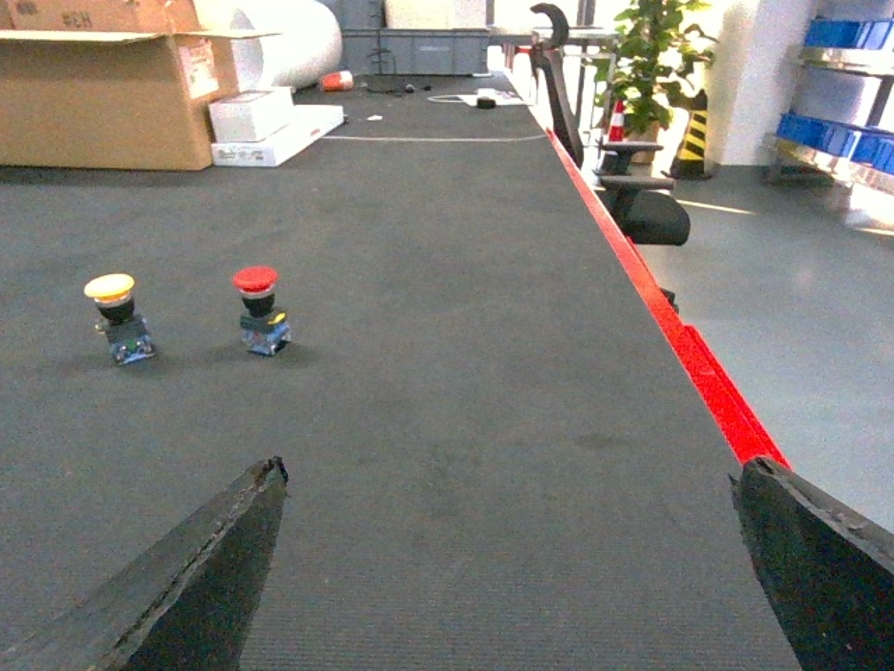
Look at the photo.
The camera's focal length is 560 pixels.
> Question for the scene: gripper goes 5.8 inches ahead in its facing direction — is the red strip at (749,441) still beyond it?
Yes.
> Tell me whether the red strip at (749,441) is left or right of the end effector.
Measured against the claw, the red strip at (749,441) lies right.
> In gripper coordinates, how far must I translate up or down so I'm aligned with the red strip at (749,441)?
In the end effector's frame, the vertical correction needed to align with the red strip at (749,441) is 8.6 inches down.
